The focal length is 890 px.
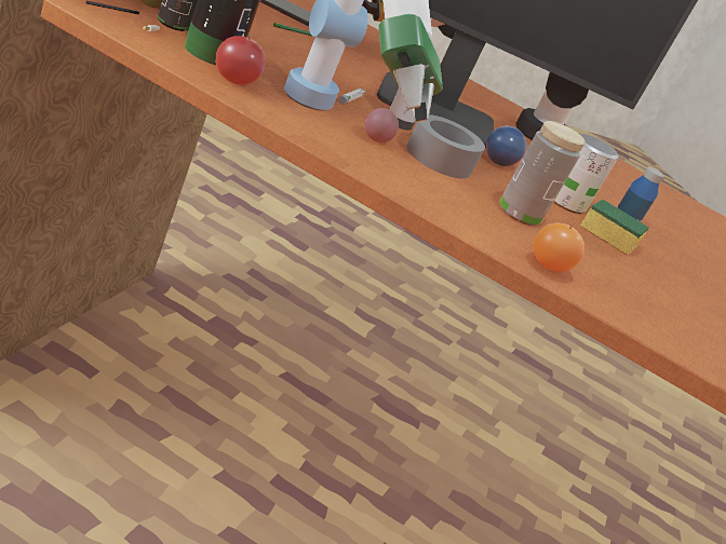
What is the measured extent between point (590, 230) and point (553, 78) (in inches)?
14.78

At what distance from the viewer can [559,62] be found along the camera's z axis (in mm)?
1534

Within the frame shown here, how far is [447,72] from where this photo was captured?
5.182ft

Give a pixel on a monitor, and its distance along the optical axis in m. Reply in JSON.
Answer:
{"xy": [555, 42], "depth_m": 1.520}

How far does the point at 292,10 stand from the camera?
1.752m

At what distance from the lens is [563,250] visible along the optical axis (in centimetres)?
118.1

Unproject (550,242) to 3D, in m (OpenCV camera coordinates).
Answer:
(0.249, -0.039, 1.186)

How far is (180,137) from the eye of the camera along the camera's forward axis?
210.7 cm

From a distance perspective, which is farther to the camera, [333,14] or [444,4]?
[444,4]

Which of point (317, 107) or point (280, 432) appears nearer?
point (317, 107)

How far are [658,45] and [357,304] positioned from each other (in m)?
1.369

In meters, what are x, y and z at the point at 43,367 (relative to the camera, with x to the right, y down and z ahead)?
(-0.694, 0.208, 1.943)

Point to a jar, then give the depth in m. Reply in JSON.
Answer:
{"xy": [541, 173], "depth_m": 1.275}

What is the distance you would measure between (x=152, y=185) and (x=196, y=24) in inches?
32.23

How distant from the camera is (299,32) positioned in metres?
1.671

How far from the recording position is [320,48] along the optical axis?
4.388ft

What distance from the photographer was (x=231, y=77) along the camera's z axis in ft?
4.278

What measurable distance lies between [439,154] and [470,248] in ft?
0.705

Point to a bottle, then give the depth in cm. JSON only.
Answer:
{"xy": [642, 194], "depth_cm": 144.2}

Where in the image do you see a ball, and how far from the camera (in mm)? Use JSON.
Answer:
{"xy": [381, 125], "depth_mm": 1329}

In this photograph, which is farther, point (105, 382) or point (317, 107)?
point (105, 382)
